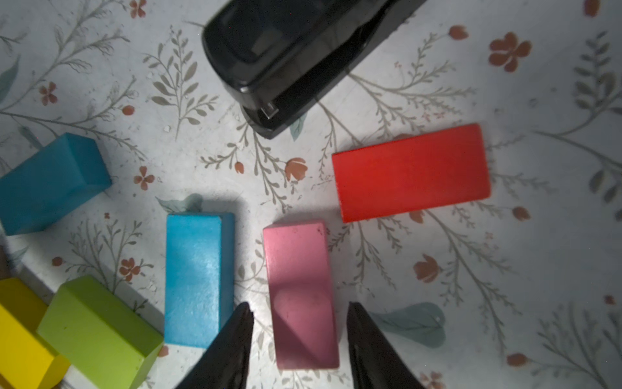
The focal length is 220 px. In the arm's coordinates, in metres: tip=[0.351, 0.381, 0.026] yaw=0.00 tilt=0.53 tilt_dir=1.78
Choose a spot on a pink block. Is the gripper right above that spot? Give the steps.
Pink block: at (302, 293)
Where the gripper would land: (303, 312)
Error right in the picture ≈ -0.001 m
Error up in the picture ≈ 0.008 m
Picture right, in the arm's axes = (cos(yaw), sin(yaw)) = (cos(0.00), sin(0.00)) = (1.000, 0.000)
Picture up, in the arm's axes = (-sin(yaw), cos(yaw)) = (0.000, 1.000)
Move = error right × picture right + error up × picture up = -0.001 × (1.000, 0.000) + 0.008 × (0.000, 1.000) = (-0.001, 0.008) m
New position = tip + move = (0.351, 0.381) + (-0.001, 0.008) = (0.350, 0.389) m
Distance to move = √((-0.001)² + 0.008²) = 0.008 m
Lined up (within 0.02 m)? 0.008 < 0.02, so yes
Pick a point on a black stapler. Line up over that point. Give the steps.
Black stapler: at (293, 57)
Where the gripper would land: (303, 312)
Error right in the picture ≈ 0.000 m
Error up in the picture ≈ 0.089 m
Picture right, in the arm's axes = (cos(yaw), sin(yaw)) = (cos(0.00), sin(0.00)) = (1.000, 0.000)
Picture up, in the arm's axes = (-sin(yaw), cos(yaw)) = (0.000, 1.000)
Move = error right × picture right + error up × picture up = 0.000 × (1.000, 0.000) + 0.089 × (0.000, 1.000) = (0.000, 0.089) m
New position = tip + move = (0.351, 0.381) + (0.000, 0.089) = (0.351, 0.470) m
Distance to move = √(0.000² + 0.089²) = 0.089 m
Already lined up (within 0.02 m)? 0.089 ≥ 0.02, so no
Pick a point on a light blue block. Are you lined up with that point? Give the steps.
Light blue block: at (199, 279)
Where the gripper would land: (303, 312)
Error right in the picture ≈ -0.050 m
Error up in the picture ≈ 0.012 m
Picture right, in the arm's axes = (cos(yaw), sin(yaw)) = (cos(0.00), sin(0.00)) = (1.000, 0.000)
Picture up, in the arm's axes = (-sin(yaw), cos(yaw)) = (0.000, 1.000)
Move = error right × picture right + error up × picture up = -0.050 × (1.000, 0.000) + 0.012 × (0.000, 1.000) = (-0.050, 0.012) m
New position = tip + move = (0.351, 0.381) + (-0.050, 0.012) = (0.301, 0.393) m
Distance to move = √((-0.050)² + 0.012²) = 0.051 m
Lined up (within 0.02 m)? 0.051 ≥ 0.02, so no
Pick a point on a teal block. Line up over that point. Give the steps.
Teal block: at (50, 181)
Where the gripper would land: (303, 312)
Error right in the picture ≈ -0.137 m
Error up in the picture ≈ 0.056 m
Picture right, in the arm's axes = (cos(yaw), sin(yaw)) = (cos(0.00), sin(0.00)) = (1.000, 0.000)
Picture up, in the arm's axes = (-sin(yaw), cos(yaw)) = (0.000, 1.000)
Move = error right × picture right + error up × picture up = -0.137 × (1.000, 0.000) + 0.056 × (0.000, 1.000) = (-0.137, 0.056) m
New position = tip + move = (0.351, 0.381) + (-0.137, 0.056) = (0.214, 0.437) m
Distance to move = √((-0.137)² + 0.056²) = 0.148 m
Already lined up (within 0.02 m)? 0.148 ≥ 0.02, so no
